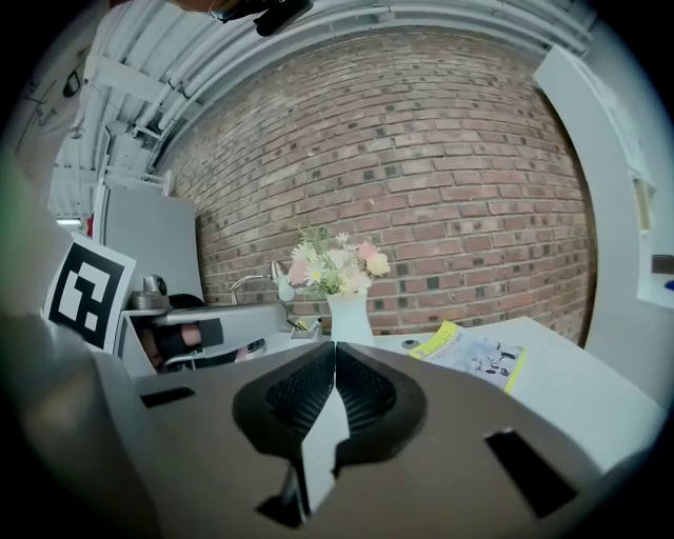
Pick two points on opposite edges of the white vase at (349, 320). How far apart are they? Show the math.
Actual size ~ 6.4 cm
Opposite edges: (332, 322), (368, 318)
Size in pixels = sqrt((368 - 332)**2 + (322 - 318)**2) = 36 px
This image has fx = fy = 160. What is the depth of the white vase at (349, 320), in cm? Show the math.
Depth = focal length * actual size / size in pixels = 160 * 6.4 / 36 = 28.4 cm
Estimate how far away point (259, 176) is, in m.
0.647
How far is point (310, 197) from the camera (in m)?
0.587
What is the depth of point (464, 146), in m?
0.402
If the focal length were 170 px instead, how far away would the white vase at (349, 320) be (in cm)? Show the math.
Depth = focal length * actual size / size in pixels = 170 * 6.4 / 36 = 30.2 cm
